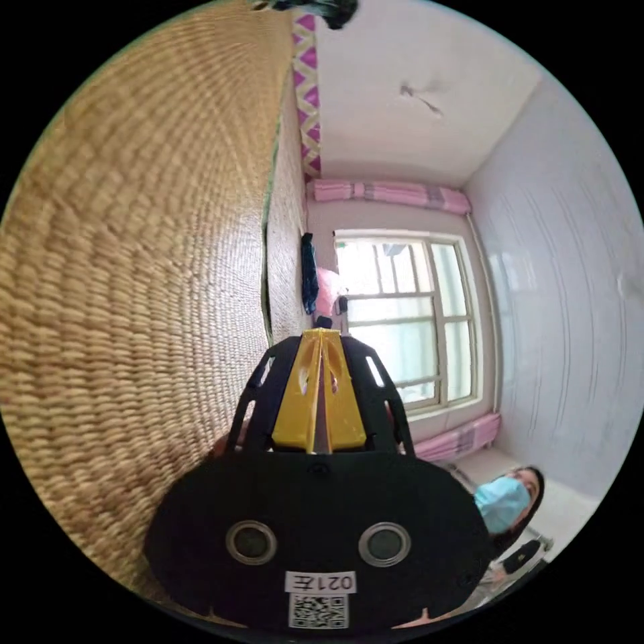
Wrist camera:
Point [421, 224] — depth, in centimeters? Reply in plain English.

The distance from the camera to point [421, 224] is 233.6 cm.

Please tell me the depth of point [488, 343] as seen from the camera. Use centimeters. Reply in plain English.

Seen from the camera, point [488, 343] lies at a depth of 222.0 cm.

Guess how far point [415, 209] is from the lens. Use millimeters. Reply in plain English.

The distance between the lens and point [415, 209] is 2346 mm.

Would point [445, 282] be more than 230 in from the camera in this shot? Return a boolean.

false

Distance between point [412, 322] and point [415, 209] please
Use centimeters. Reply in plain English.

Between point [412, 322] and point [415, 209], the distance is 171.6 cm.

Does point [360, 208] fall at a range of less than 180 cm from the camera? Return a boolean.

false

